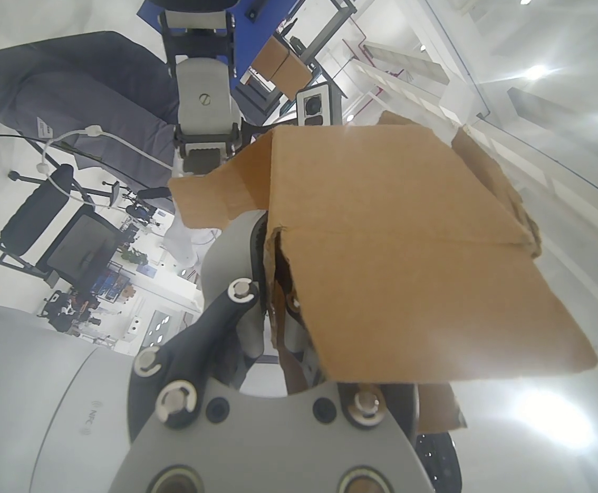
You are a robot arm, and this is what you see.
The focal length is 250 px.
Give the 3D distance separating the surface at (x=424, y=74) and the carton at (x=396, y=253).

Roughly 7.49 meters.

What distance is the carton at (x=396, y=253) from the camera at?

Approximately 0.08 meters.

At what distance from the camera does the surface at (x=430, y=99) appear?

Looks like 5.53 meters.

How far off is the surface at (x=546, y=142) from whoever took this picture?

About 4.34 meters from the camera.

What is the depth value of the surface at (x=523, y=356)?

About 0.07 meters.

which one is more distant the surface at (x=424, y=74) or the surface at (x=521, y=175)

The surface at (x=424, y=74), I'd say.

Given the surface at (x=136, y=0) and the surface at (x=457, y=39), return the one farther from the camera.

My answer is the surface at (x=457, y=39).

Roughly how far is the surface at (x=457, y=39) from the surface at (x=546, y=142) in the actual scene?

approx 2.46 meters

